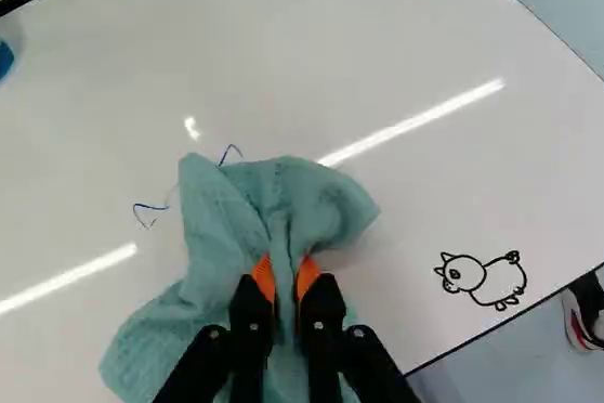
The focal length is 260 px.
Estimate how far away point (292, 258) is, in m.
0.18
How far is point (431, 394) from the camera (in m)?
0.83
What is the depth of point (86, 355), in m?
0.20
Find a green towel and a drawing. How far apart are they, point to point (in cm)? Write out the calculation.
Green towel: pixel (285, 207), depth ≈ 19.8 cm
Drawing: pixel (496, 284), depth ≈ 19.3 cm
Offset in the image plane ≈ 17.0 cm
Depth offset = 19.8 − 19.3 = 0.5 cm
Distance = √(offset in the image plane² + depth offset²) = √(17.0² + 0.5²) = 17.0 cm
